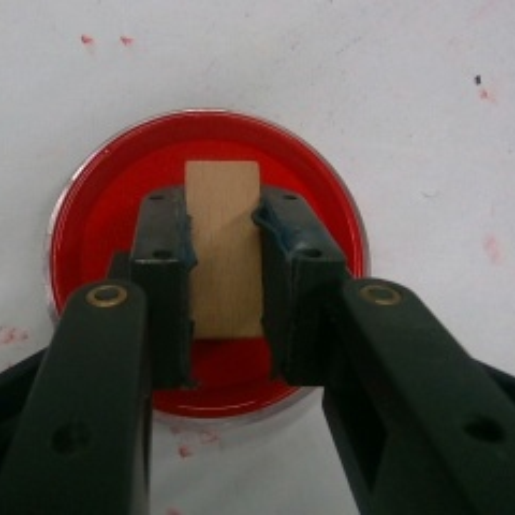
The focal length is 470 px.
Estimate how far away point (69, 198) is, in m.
0.11
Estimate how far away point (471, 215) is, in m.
0.13
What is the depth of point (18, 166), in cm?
13.2
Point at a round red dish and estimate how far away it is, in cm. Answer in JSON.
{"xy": [136, 166], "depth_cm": 11.9}
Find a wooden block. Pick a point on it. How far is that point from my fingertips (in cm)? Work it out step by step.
Where the fingertips would meet: pixel (216, 237), depth ≈ 10.8 cm
Wooden block: pixel (222, 181), depth ≈ 10.4 cm
Forward = object depth - fingertip depth = 10.4 - 10.8 = -0.4 cm
Right of the fingertips ≈ 0.1 cm
Down from the fingertips ≈ -1.2 cm
Total distance = √(forward² + right² + down²) = √((-0.4)² + 0.1² + (-1.2)²) = 1.3 cm
